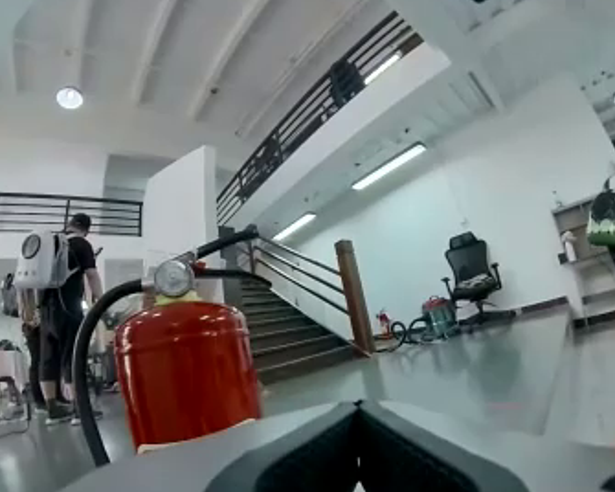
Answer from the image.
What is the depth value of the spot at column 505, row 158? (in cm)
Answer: Approx. 271.8 cm.
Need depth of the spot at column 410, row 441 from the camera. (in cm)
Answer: Approx. 6.6 cm.
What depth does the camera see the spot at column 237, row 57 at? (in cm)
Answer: Approx. 457.2 cm.
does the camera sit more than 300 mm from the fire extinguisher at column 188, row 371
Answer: No.
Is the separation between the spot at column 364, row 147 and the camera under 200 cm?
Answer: No.
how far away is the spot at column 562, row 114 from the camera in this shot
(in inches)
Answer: Approx. 86.9 in.
